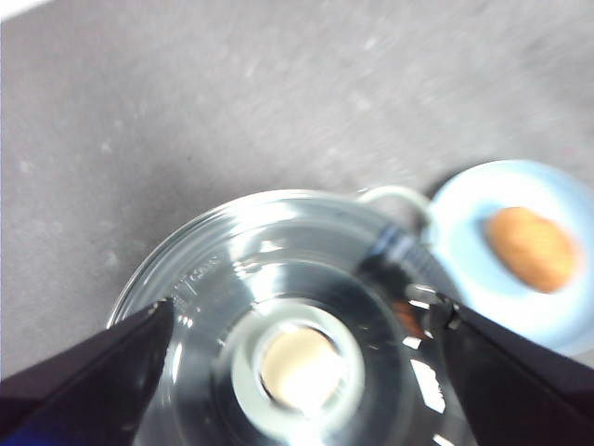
1. Using depth, how far is the potato at (531, 245) from the plate at (555, 320), in centimetres? Reply in plain English.
The distance of the potato at (531, 245) from the plate at (555, 320) is about 8.8 centimetres.
2. Need depth of the plate at (555, 320) from the camera. (Unit: centimetres) Reply in plain English.
In camera coordinates, the plate at (555, 320) has a depth of 41.7 centimetres.
3. I'd like the distance from the camera to the potato. (Unit: centimetres) Reply in plain English.
From the lens, the potato is about 39.0 centimetres away.
4. i wonder if the potato is wider than 10 centimetres
No
